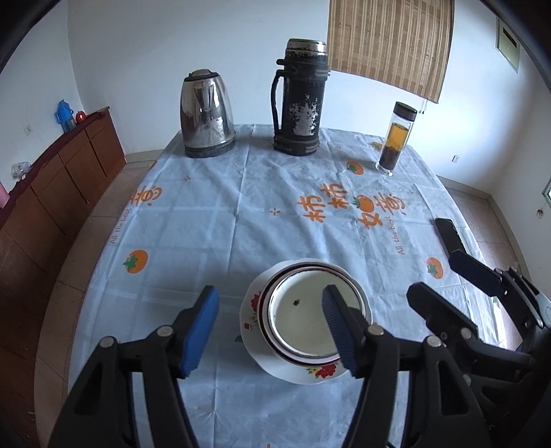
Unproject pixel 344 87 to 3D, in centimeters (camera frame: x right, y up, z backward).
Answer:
(63.7, 126.6, -138.4)

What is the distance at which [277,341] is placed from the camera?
0.195m

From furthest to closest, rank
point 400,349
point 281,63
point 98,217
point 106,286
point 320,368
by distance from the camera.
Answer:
1. point 98,217
2. point 281,63
3. point 106,286
4. point 320,368
5. point 400,349

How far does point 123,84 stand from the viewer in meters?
1.295

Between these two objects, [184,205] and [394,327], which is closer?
[394,327]

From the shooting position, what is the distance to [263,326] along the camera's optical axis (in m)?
0.207

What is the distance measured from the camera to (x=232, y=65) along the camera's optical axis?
129.4 cm

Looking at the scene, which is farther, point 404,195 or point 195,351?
point 404,195

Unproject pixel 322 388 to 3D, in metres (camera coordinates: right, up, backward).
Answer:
(0.073, -0.210, -0.227)

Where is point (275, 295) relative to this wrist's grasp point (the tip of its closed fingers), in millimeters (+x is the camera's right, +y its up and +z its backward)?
(7, -33, -101)

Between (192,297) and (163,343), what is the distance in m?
0.259

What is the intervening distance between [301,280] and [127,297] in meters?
0.296

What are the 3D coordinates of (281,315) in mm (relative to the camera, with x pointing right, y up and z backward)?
(15, -103, -255)

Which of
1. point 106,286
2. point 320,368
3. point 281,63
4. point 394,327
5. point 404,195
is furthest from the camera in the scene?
point 404,195

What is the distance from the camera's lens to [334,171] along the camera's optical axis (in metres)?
0.522

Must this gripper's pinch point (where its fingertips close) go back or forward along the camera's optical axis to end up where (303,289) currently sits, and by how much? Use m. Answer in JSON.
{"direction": "forward", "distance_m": 0.133}

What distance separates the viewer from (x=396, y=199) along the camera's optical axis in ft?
1.528

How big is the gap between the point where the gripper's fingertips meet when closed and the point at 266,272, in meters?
0.165

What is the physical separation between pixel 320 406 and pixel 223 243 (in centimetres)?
31.4

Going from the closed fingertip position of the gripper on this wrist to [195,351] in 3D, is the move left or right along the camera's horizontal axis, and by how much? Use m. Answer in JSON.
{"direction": "left", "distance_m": 0.032}

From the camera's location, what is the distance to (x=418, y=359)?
0.195 ft

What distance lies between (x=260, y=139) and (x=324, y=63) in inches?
12.64

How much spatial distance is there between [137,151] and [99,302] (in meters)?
2.332

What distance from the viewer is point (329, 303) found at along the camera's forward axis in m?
0.110

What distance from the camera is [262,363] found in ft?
0.711

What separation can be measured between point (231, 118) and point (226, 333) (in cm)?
56.0

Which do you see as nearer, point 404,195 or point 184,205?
point 184,205
